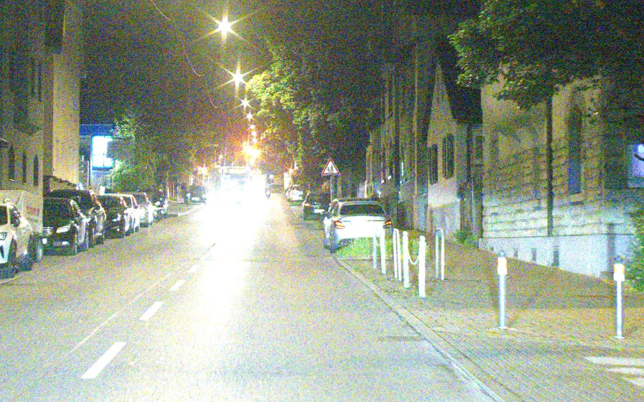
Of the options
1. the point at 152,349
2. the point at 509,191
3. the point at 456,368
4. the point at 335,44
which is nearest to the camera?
the point at 456,368

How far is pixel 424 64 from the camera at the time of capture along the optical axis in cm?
6417

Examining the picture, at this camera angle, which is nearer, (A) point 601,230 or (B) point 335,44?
(A) point 601,230

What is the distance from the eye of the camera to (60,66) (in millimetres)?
64896

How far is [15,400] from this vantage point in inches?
464

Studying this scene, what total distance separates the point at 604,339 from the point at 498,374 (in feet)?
12.9

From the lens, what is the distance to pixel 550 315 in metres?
20.1

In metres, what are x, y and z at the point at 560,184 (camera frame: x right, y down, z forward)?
(5.08, -0.34, 33.49)

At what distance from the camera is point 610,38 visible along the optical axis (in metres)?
21.8

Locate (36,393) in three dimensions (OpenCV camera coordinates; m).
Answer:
(-2.25, 1.50, 12.25)

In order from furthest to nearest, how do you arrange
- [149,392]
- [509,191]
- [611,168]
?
[509,191], [611,168], [149,392]

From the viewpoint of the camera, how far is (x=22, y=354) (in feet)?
49.7

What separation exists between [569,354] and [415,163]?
53646 millimetres

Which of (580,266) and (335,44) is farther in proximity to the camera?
(335,44)

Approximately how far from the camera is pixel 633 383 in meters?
13.4

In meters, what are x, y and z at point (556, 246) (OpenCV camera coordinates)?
(5.00, 0.97, 33.62)

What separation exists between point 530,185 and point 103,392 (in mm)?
26087

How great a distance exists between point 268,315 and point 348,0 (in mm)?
43396

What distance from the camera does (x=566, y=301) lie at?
22968 millimetres

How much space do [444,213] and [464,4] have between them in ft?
30.8

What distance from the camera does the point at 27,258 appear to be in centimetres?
2998

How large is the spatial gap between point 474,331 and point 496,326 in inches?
29.4

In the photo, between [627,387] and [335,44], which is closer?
[627,387]
